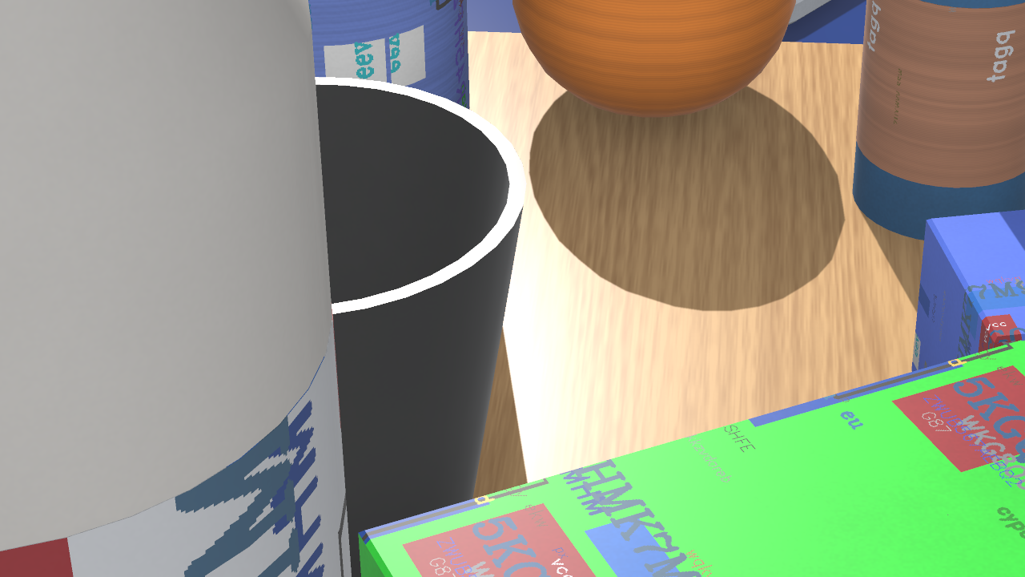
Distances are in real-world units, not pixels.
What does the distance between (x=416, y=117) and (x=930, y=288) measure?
0.373ft

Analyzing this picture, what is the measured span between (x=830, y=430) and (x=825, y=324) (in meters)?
0.145

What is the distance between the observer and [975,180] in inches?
20.94

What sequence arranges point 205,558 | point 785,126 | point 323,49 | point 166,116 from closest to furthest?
point 166,116
point 205,558
point 323,49
point 785,126

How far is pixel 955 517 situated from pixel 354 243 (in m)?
0.153

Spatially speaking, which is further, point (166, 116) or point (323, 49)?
point (323, 49)

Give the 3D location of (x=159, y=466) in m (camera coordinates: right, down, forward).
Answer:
(-0.034, 0.017, 0.229)

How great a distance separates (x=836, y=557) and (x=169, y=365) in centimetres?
15.0

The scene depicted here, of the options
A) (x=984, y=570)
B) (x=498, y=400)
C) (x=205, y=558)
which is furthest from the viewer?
(x=498, y=400)

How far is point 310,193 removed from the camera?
0.239 m

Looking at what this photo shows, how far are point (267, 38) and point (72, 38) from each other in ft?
0.078

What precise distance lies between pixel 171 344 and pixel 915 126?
0.331 m

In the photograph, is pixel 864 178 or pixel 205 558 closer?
pixel 205 558

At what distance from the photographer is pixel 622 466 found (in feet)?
1.197

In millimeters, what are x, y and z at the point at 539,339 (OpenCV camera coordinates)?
(6, 11, 512)

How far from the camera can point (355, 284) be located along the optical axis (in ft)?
1.530

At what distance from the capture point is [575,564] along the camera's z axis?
34.6cm

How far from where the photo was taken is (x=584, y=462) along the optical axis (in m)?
0.475

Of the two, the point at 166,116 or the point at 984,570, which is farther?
the point at 984,570

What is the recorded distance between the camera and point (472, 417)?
427 millimetres

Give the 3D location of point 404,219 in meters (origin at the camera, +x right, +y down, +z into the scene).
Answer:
(-0.021, -0.013, 0.456)

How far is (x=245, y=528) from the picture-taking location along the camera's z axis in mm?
242

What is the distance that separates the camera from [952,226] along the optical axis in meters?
0.474
